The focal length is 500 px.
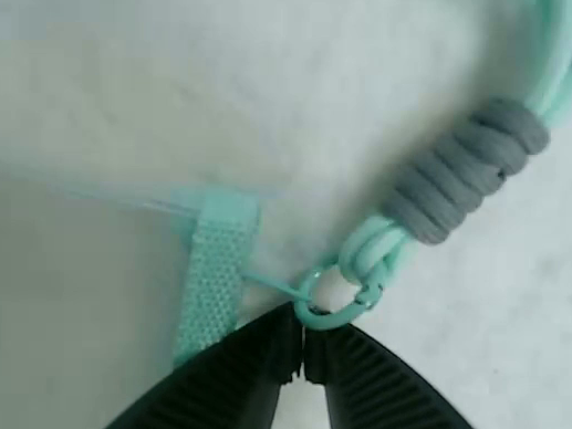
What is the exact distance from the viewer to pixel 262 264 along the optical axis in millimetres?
145

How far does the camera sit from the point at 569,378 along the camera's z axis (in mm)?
142

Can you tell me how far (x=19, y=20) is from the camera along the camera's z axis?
0.134 m

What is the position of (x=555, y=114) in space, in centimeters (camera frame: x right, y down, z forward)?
(6.8, -2.5, 12.3)

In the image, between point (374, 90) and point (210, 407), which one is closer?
point (210, 407)

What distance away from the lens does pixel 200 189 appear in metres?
0.143

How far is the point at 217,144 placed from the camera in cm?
13.9

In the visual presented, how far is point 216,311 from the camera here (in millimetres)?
135

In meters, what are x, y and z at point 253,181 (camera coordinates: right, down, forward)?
(-0.009, -0.009, 0.141)

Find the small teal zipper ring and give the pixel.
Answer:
(334, 301)

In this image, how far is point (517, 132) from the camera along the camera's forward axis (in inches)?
4.72

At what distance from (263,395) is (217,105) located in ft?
0.247

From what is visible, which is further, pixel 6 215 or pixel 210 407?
pixel 6 215

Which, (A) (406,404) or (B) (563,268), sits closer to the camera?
(A) (406,404)

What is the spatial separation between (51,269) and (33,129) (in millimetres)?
40

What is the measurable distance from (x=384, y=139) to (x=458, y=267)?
43 mm

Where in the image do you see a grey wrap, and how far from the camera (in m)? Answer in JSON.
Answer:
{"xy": [467, 169], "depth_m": 0.124}

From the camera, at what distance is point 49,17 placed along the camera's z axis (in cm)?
13.3

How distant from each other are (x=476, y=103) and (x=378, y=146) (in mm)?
28
